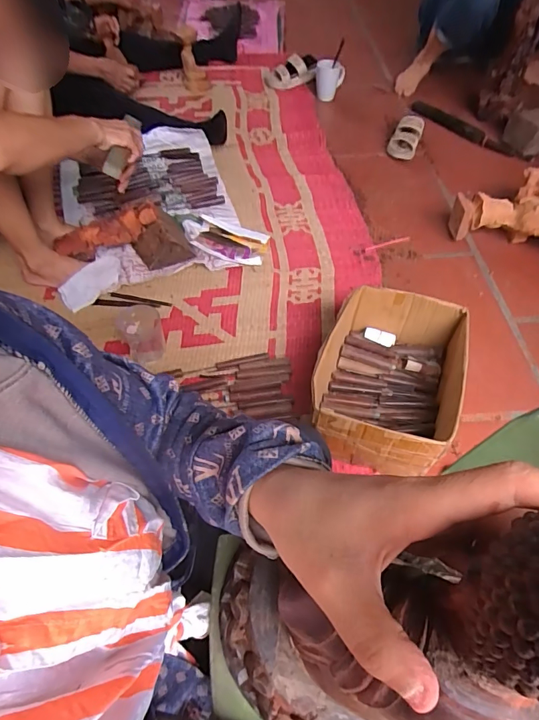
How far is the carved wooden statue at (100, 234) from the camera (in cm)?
100.1
